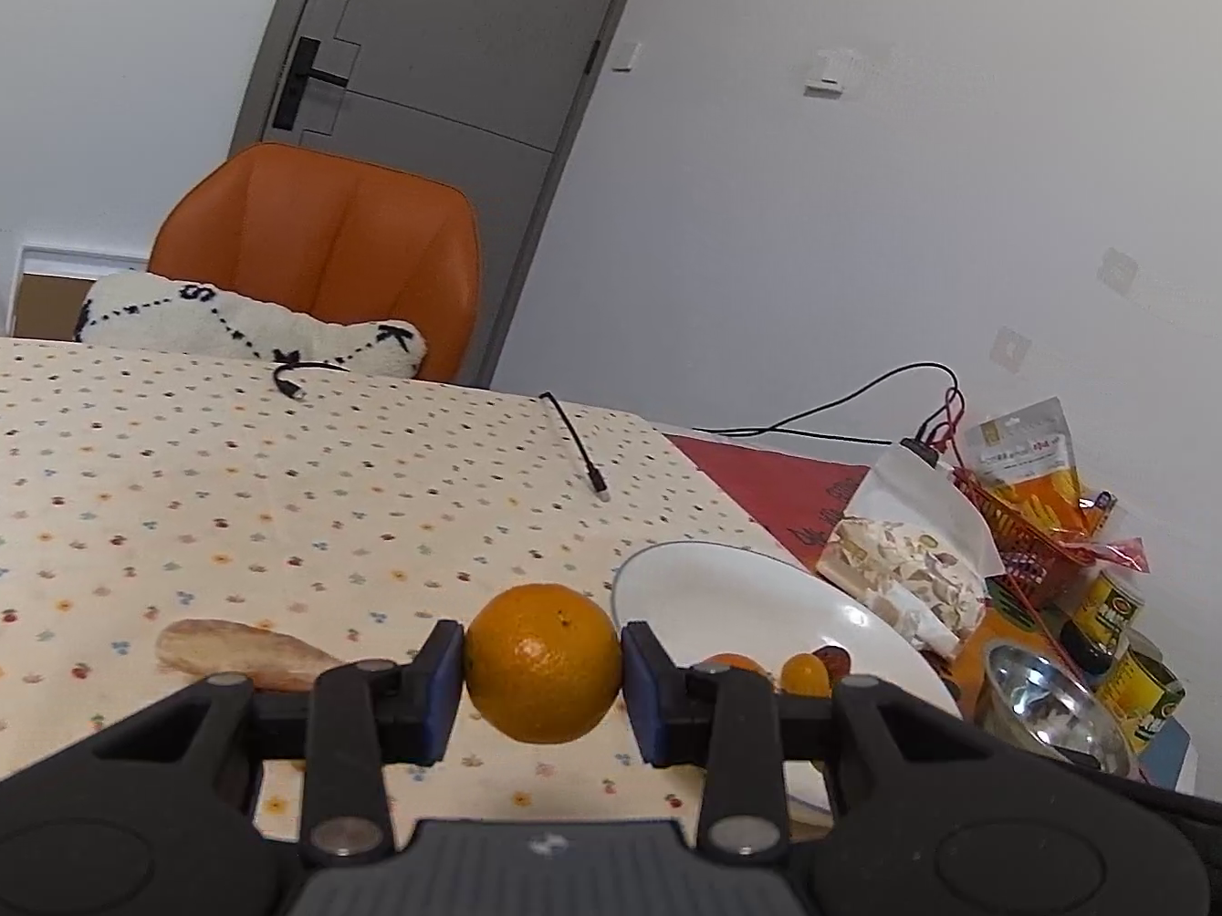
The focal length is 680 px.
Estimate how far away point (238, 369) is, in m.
0.489
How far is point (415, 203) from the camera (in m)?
0.907
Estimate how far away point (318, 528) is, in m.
0.344
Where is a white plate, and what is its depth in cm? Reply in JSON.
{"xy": [708, 598], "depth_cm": 37.3}
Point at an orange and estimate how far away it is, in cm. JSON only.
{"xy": [541, 655], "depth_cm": 13.9}
